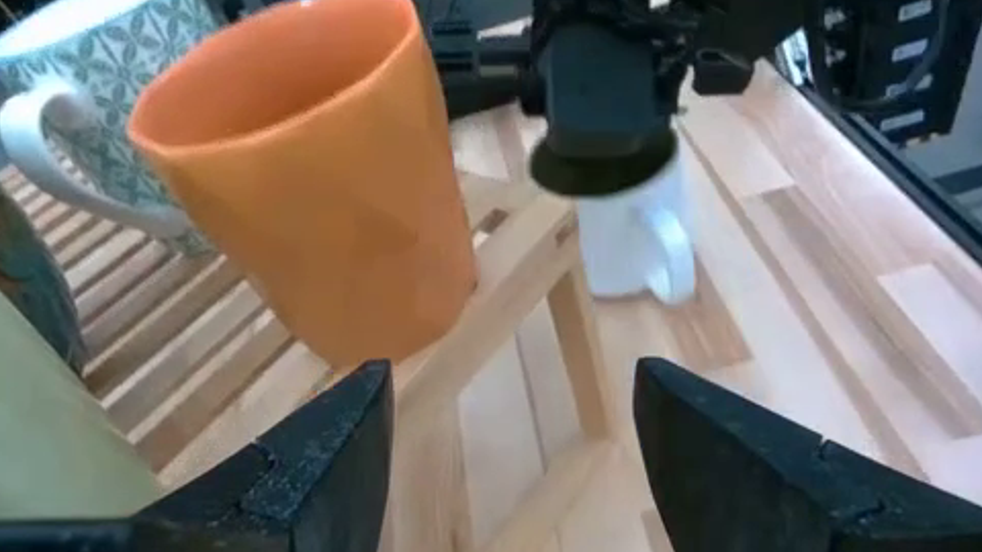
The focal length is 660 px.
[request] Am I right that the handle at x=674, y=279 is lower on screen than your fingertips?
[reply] No.
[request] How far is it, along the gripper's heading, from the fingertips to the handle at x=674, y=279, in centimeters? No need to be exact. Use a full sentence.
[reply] For the fingertips to be even with the handle at x=674, y=279, the arm must advance 29 cm.
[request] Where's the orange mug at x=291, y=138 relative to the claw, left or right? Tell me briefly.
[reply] The orange mug at x=291, y=138 lies to the gripper's left.
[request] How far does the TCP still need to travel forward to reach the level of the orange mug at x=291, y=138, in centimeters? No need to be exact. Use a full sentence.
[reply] Along the tool axis, the orange mug at x=291, y=138 sits beyond the tool tip by 6 cm.
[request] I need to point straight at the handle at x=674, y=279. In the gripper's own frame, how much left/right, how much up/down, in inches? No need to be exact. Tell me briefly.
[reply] Shift 5 in right and 3 in down.
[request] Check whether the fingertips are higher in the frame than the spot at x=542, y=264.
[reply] No.
